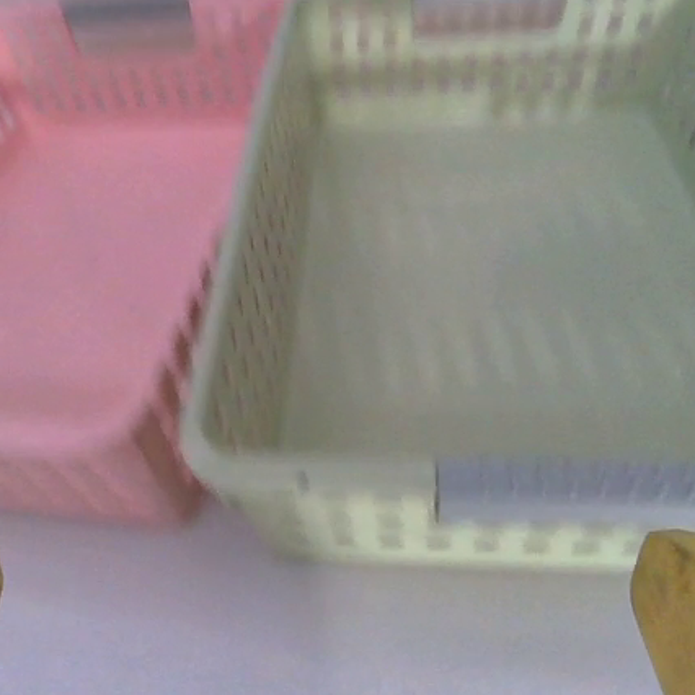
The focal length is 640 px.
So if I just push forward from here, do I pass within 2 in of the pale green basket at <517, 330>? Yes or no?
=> No.
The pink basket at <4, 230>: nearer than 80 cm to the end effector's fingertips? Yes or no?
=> Yes.
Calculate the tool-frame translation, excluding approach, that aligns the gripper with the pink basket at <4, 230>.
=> 17.8 cm to the left, then 4.2 cm down.
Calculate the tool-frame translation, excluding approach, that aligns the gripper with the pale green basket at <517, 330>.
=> 8.8 cm to the right, then 5.2 cm down.
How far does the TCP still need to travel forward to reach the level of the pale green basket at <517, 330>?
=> Approx. 17.9 cm.
